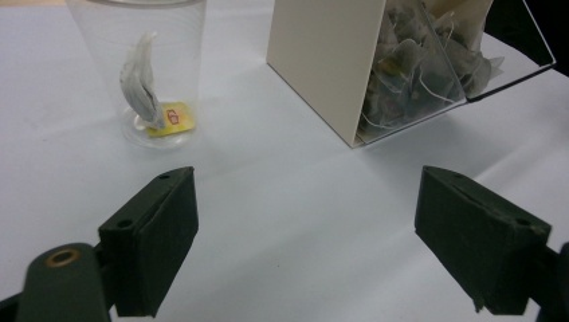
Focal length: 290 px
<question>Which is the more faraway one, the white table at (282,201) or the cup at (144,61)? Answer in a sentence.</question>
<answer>In this photo, of the white table at (282,201) and the cup at (144,61), the more distant one is the white table.</answer>
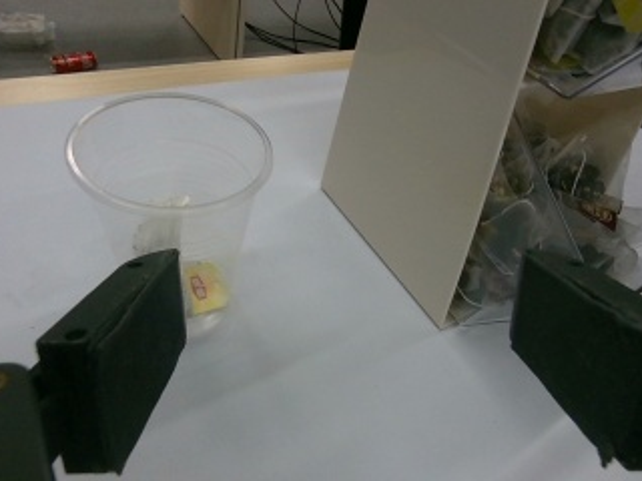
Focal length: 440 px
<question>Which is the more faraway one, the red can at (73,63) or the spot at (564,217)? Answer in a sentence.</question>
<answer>In this photo, of the red can at (73,63) and the spot at (564,217), the more distant one is the red can at (73,63).</answer>
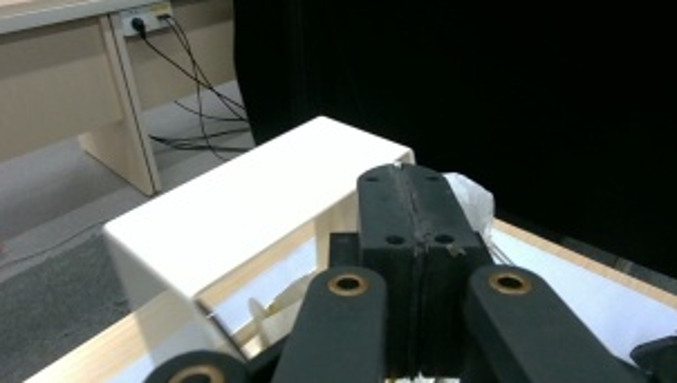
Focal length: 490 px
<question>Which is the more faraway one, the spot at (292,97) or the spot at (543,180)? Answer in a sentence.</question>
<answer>In this photo, of the spot at (292,97) and the spot at (543,180), the more distant one is the spot at (292,97).</answer>
